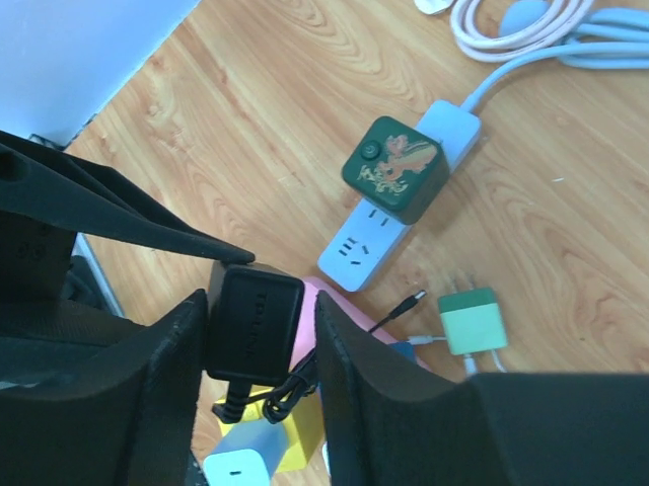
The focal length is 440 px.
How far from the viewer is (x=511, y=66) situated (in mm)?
357

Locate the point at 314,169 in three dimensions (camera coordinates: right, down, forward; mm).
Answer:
(-10, -72, 427)

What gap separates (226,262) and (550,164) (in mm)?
308

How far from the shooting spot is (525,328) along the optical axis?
1.144 ft

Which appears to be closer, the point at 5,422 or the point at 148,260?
the point at 5,422

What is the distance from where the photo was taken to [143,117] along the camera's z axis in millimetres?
511

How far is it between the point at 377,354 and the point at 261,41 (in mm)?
460

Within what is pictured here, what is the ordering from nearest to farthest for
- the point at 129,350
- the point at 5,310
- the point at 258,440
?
the point at 129,350 → the point at 5,310 → the point at 258,440

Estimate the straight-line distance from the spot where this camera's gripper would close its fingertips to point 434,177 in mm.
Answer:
206

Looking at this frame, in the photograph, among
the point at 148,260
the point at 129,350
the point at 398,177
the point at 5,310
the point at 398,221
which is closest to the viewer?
the point at 129,350

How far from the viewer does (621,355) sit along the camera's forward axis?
32.8cm

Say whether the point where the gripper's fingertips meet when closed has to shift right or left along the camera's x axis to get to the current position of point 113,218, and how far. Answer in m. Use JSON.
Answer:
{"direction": "left", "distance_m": 0.043}

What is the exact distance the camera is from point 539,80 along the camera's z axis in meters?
0.373

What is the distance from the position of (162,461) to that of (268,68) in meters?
0.445

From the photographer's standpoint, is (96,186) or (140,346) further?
(96,186)

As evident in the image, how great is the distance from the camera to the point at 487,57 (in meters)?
0.370

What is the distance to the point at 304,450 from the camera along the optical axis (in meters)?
0.303

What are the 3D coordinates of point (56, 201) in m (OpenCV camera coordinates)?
(-0.077, -0.012, 0.118)

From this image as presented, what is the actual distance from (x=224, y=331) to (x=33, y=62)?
556 millimetres

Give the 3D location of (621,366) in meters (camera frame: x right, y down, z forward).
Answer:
(0.206, 0.086, 0.327)

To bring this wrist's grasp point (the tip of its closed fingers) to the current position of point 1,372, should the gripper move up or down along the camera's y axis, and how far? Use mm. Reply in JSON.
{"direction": "down", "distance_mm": 18}

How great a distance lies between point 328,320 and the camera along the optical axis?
0.113 m

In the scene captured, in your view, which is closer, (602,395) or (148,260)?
(602,395)

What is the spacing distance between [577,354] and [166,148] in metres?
0.442

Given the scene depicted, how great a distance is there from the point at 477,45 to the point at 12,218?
35.7 cm

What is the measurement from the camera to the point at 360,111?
1.378 ft

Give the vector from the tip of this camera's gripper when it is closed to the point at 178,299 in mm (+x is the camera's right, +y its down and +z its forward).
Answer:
(-135, 42, 307)
